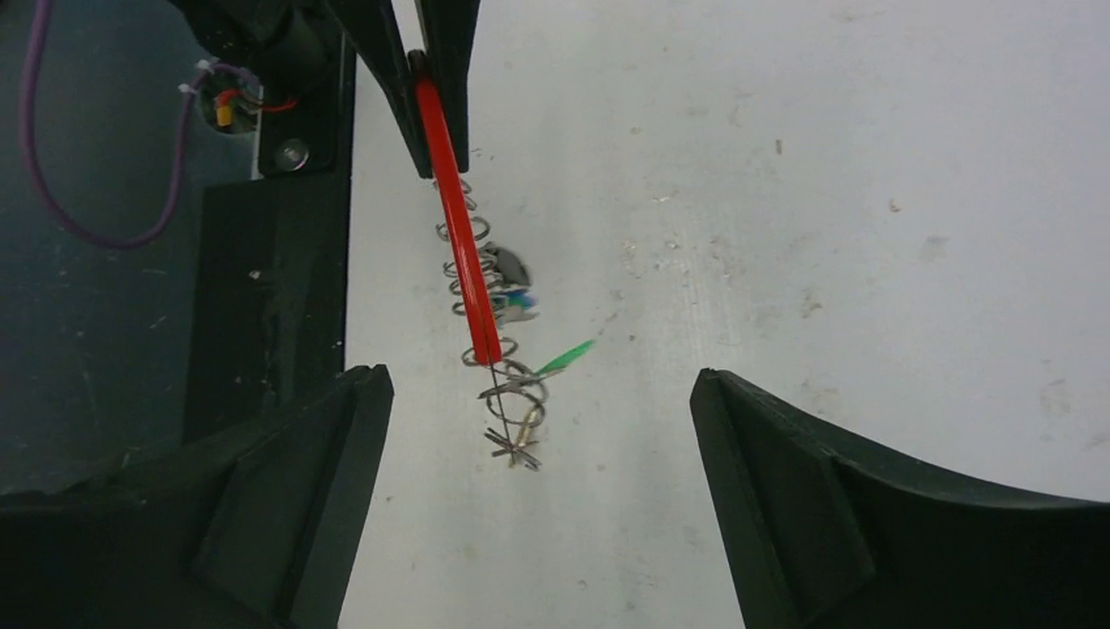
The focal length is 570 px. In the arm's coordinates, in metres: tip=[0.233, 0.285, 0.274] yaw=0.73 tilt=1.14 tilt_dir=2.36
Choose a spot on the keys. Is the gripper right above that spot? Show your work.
Keys: pixel (512, 440)
Where the gripper would land: (597, 435)
Gap right in the image ≈ -0.061 m
Gap up in the image ≈ -0.003 m
Image right, in the arm's axes = (cos(yaw), sin(yaw)) = (cos(0.73), sin(0.73)) = (0.745, 0.667)
Image up, in the arm's axes = (-sin(yaw), cos(yaw)) = (-0.667, 0.745)
Move = gap right × image right + gap up × image up = -0.061 × (0.745, 0.667) + (-0.003) × (-0.667, 0.745) = (-0.043, -0.043) m
Goal = tip + move = (0.233, 0.285) + (-0.043, -0.043) = (0.190, 0.242) m
Length of the move = √((-0.043)² + (-0.043)²) = 0.061 m
Lined up (within 0.02 m)? 0.061 ≥ 0.02, so no
